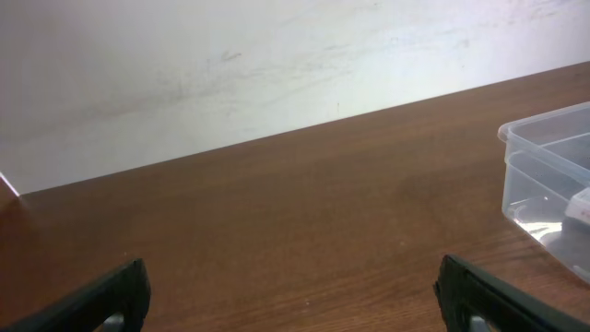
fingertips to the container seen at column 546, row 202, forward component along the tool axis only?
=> 151 mm ahead.
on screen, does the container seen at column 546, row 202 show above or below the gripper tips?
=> The container seen at column 546, row 202 appears above the gripper tips in the image.
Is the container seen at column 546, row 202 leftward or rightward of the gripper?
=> I'd say right.
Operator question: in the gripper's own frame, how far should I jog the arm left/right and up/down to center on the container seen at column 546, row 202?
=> You'd move 222 mm to the right and 71 mm down.
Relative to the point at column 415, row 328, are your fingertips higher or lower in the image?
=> In the image, the fingertips appear higher than the point at column 415, row 328.
